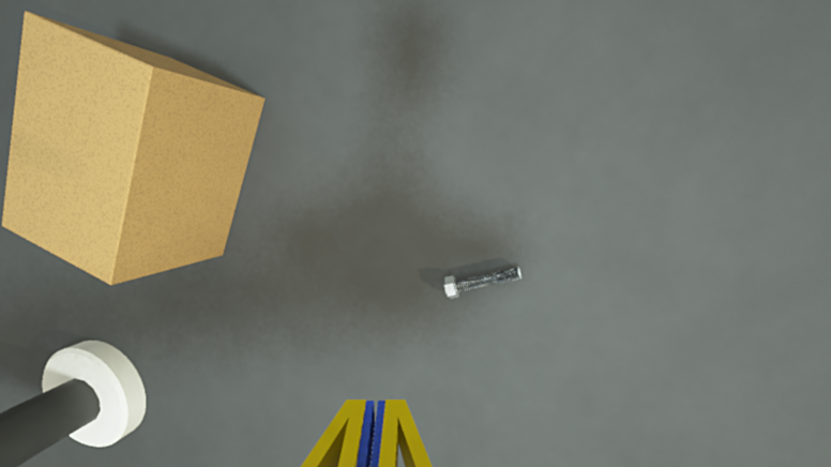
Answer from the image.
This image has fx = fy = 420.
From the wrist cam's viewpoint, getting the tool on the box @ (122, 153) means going up.
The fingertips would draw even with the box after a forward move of 5.1 inches.
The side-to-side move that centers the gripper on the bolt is 1.9 inches to the right.
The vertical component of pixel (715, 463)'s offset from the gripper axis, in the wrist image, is 5.5 inches down.
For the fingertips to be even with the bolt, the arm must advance 5.8 inches.
